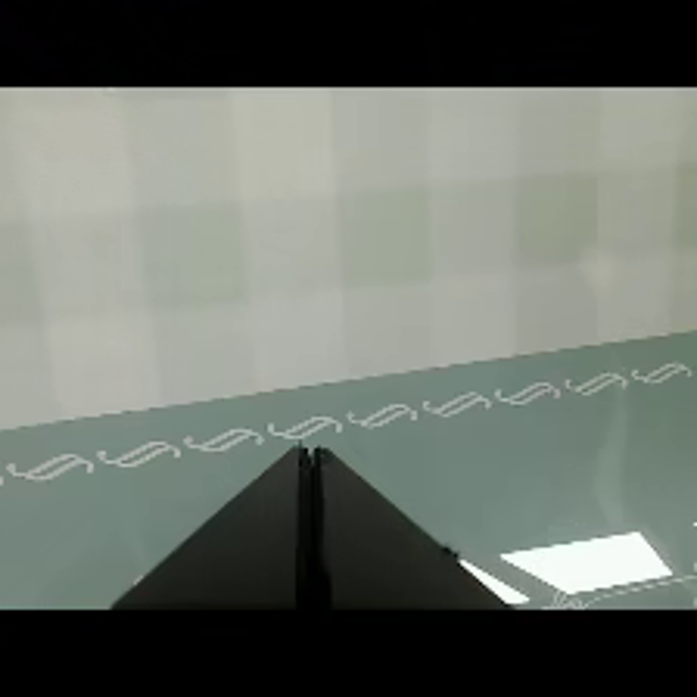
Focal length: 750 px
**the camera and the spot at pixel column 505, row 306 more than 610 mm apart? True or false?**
False.

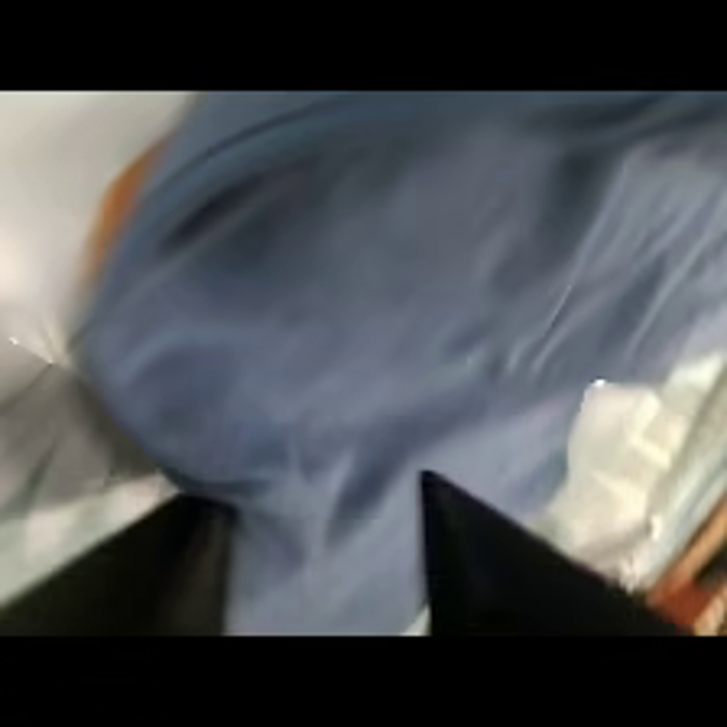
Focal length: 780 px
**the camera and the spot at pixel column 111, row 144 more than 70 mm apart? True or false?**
True.

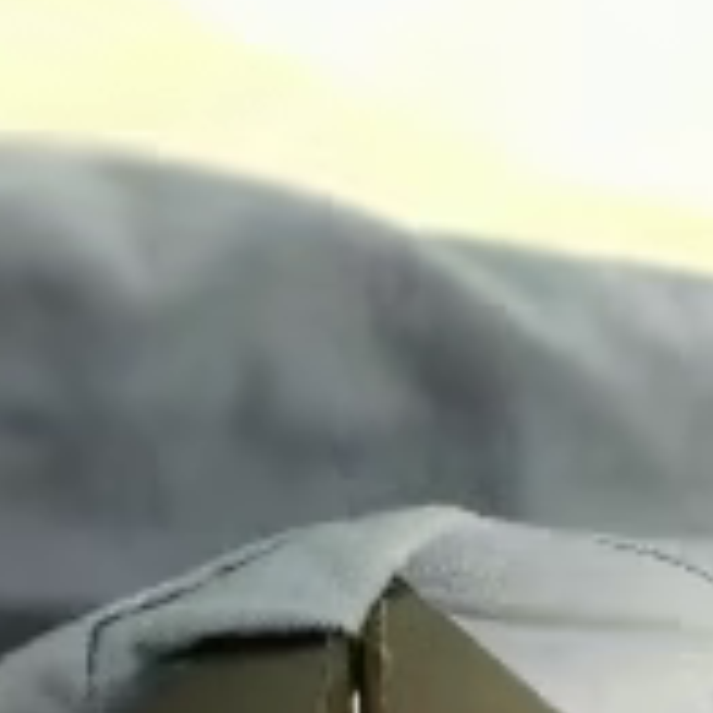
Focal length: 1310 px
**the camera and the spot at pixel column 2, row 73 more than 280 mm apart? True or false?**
False.

